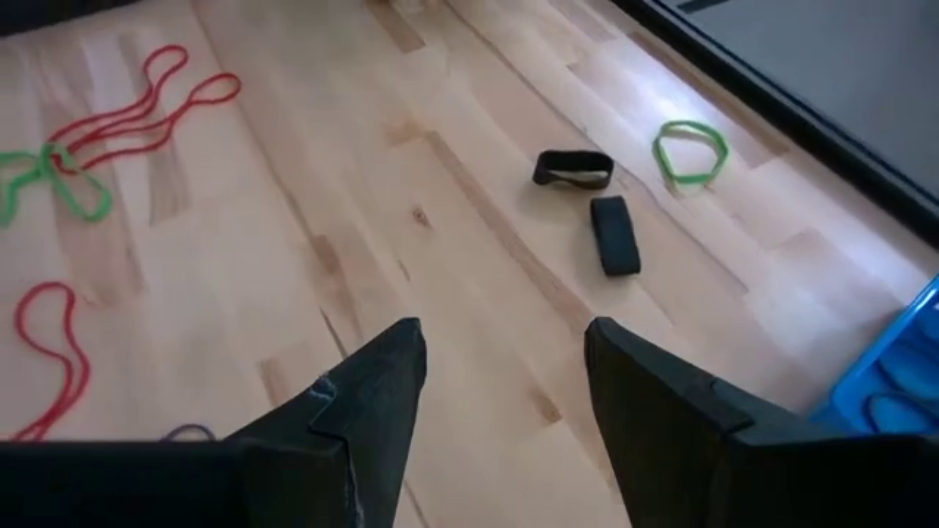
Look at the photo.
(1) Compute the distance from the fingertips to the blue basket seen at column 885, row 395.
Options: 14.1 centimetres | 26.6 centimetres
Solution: 26.6 centimetres
